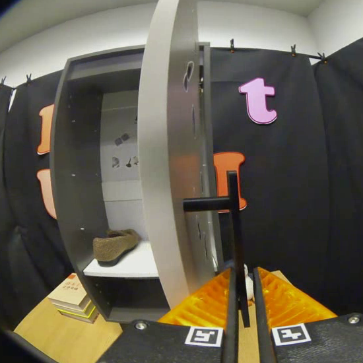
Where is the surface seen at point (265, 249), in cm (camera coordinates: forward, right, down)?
(82.0, 34.0, 33.6)

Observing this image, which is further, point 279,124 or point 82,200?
point 279,124

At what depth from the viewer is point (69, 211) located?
1.567ft

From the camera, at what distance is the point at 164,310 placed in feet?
1.767

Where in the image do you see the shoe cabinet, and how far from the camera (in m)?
[76,151], 0.531 m

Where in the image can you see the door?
[168,151]

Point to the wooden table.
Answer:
[66, 336]

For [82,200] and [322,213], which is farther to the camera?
[322,213]

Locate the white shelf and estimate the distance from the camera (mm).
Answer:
(128, 265), 508 mm

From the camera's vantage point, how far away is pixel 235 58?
0.787 metres

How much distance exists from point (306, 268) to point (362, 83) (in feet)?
3.215

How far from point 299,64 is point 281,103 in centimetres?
28.6

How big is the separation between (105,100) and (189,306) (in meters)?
0.750

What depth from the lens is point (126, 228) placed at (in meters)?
0.713

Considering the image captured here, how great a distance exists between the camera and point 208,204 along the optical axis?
14.0cm

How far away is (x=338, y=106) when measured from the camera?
2.318ft

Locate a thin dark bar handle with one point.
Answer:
(236,231)

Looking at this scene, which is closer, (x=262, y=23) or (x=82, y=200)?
(x=82, y=200)

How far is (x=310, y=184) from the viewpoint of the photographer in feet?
2.598

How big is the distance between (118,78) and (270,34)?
1.085 m

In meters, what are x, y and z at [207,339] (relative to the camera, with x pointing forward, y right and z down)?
(0.062, 0.004, 0.070)

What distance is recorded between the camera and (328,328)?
0.165ft
